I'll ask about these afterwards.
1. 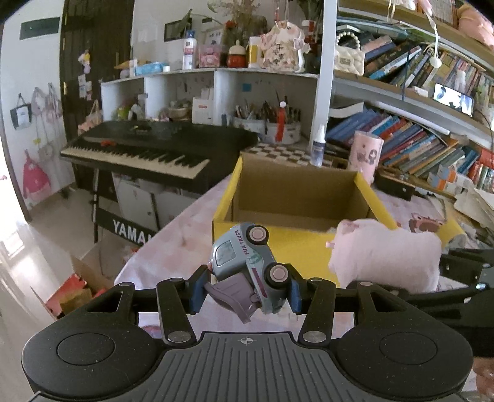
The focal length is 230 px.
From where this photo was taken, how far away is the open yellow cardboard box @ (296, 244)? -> 255 millimetres from the camera.
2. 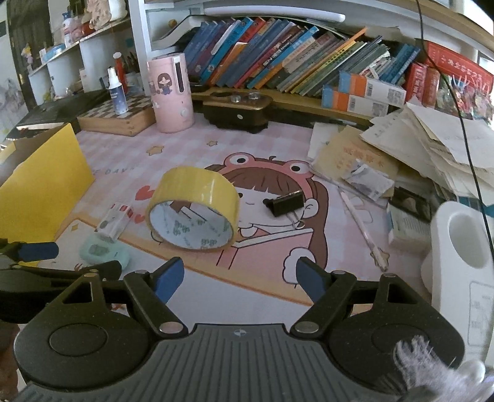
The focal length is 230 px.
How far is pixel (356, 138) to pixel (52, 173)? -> ~510 millimetres
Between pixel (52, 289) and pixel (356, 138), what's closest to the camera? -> Pixel (52, 289) is closest.
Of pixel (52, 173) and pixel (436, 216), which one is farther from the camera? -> I'd go with pixel (52, 173).
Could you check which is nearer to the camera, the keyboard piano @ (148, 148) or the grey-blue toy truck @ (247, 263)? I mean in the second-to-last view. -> The nearer one is the grey-blue toy truck.
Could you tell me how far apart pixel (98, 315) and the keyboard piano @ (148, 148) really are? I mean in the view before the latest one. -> My estimate is 802 millimetres.
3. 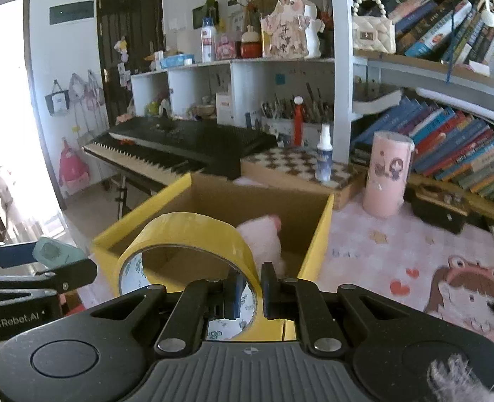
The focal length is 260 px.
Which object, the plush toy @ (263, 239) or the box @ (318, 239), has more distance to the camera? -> Probably the plush toy.
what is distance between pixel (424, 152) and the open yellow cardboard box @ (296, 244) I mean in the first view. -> Approximately 738 millimetres.
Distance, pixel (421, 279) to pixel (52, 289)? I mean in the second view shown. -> Estimated: 324 millimetres.
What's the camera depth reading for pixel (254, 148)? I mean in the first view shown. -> Depth: 701 millimetres.
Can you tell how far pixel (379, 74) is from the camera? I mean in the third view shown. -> Somewhere near 698 millimetres.
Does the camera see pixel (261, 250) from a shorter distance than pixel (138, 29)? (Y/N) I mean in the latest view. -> Y
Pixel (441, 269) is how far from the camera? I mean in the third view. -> The camera is 345 millimetres from pixel (441, 269).
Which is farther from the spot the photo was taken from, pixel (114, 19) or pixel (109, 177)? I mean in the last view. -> Pixel (109, 177), by depth.
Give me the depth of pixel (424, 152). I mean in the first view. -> Approximately 632 millimetres.
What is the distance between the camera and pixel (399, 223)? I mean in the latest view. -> It's about 473 millimetres away.
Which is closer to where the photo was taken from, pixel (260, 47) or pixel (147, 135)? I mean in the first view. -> I'd say pixel (260, 47).
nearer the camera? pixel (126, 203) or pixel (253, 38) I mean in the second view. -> pixel (126, 203)
